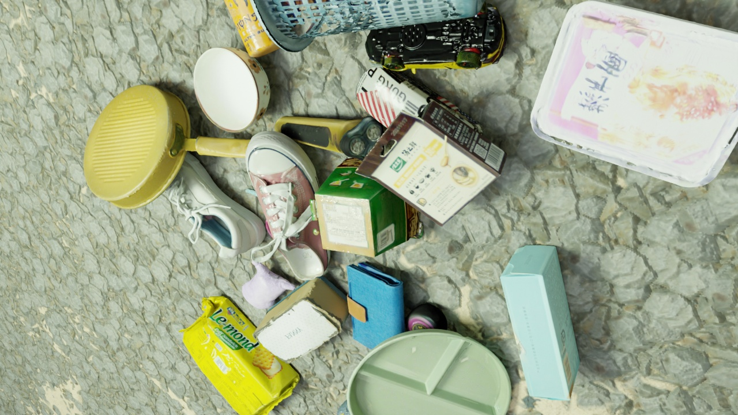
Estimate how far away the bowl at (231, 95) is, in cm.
73.2
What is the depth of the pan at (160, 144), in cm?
79.8
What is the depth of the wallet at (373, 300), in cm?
77.3
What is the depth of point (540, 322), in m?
0.612
